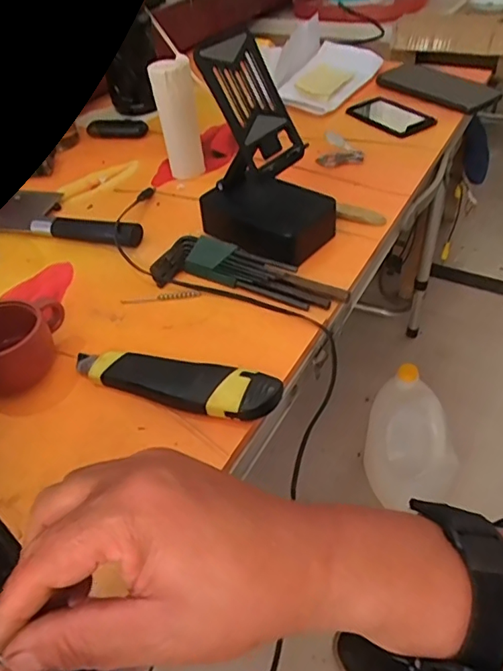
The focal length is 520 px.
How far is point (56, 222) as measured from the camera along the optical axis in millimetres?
539

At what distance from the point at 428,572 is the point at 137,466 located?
12.4cm

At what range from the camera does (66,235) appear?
537 millimetres

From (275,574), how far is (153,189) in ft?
1.611

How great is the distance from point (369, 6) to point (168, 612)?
4.024 feet

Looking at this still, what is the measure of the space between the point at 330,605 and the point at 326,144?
54.7 cm

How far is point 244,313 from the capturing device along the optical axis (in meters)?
0.438

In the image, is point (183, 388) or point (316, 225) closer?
point (183, 388)

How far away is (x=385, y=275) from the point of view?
1318mm

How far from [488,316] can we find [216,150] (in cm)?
79.2

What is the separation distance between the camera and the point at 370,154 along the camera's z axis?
24.37 inches

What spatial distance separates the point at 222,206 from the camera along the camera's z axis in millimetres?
508

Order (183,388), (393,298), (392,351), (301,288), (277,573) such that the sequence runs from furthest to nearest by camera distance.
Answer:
(393,298) → (392,351) → (301,288) → (183,388) → (277,573)

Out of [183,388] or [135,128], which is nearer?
[183,388]

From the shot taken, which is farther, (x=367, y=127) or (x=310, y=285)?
(x=367, y=127)

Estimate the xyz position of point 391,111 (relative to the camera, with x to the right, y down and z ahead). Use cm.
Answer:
(18.5, -29.6, 69.0)

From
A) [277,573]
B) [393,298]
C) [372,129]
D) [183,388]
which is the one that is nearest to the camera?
[277,573]

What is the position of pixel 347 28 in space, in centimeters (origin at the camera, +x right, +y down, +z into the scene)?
(18.3, -58.8, 99.8)

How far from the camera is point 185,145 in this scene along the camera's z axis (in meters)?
0.596

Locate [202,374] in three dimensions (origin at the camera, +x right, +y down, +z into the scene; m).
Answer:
(-0.035, 0.027, 0.371)

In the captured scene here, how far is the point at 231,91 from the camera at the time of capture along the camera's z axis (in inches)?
16.98

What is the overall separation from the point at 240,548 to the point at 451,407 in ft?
2.851

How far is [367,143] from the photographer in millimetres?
633
